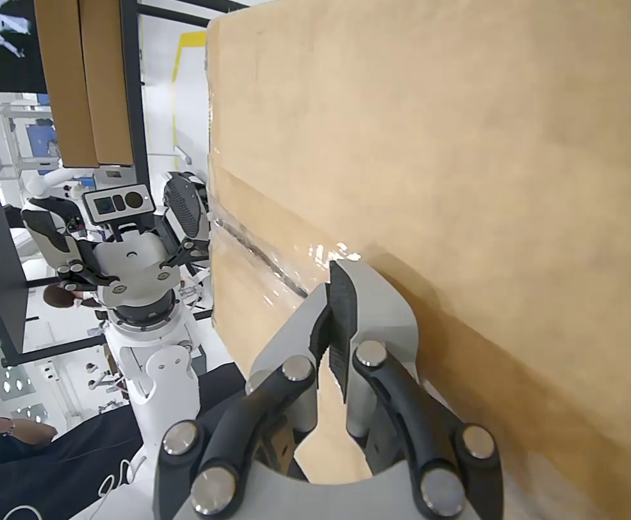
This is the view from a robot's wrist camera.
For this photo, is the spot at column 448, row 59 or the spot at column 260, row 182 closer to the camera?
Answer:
The spot at column 448, row 59.
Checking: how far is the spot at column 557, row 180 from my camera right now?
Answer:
Estimated at 2.9 inches.
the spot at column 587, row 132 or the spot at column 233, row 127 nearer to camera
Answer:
the spot at column 587, row 132
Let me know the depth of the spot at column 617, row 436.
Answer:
2.7 inches from the camera.
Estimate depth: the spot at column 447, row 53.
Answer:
Close to 3.1 inches.
